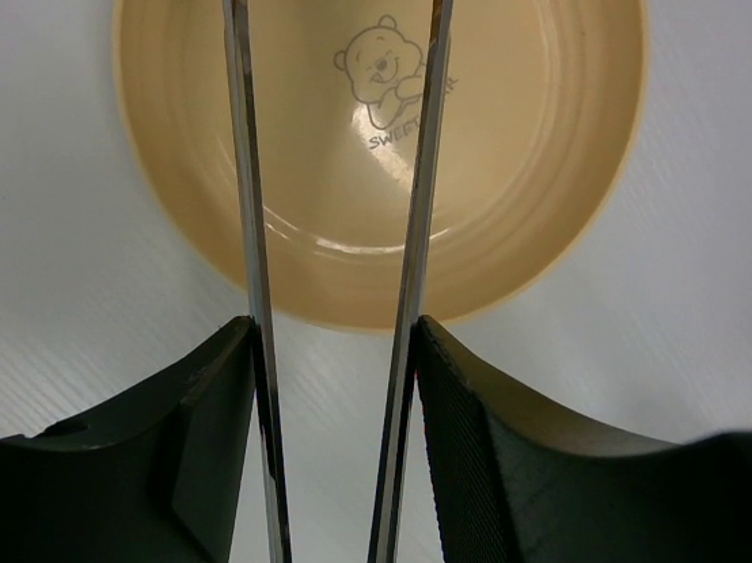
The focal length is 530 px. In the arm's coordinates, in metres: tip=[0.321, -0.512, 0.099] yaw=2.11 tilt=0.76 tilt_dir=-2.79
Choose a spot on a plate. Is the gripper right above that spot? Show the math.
Plate: at (549, 49)
Where the gripper would land: (305, 288)
Gap right in the picture ≈ 0.104 m
Gap up in the picture ≈ 0.096 m
Picture right, in the arm's axes = (cos(yaw), sin(yaw)) = (cos(2.11), sin(2.11)) = (-0.513, 0.858)
Picture up, in the arm's axes = (-sin(yaw), cos(yaw)) = (-0.858, -0.513)
Move = gap right × picture right + gap up × picture up = 0.104 × (-0.513, 0.858) + 0.096 × (-0.858, -0.513) = (-0.136, 0.040) m
New position = tip + move = (0.321, -0.512) + (-0.136, 0.040) = (0.185, -0.472) m
Distance to move = √((-0.136)² + 0.040²) = 0.142 m
Lined up (within 0.02 m)? 0.142 ≥ 0.02, so no
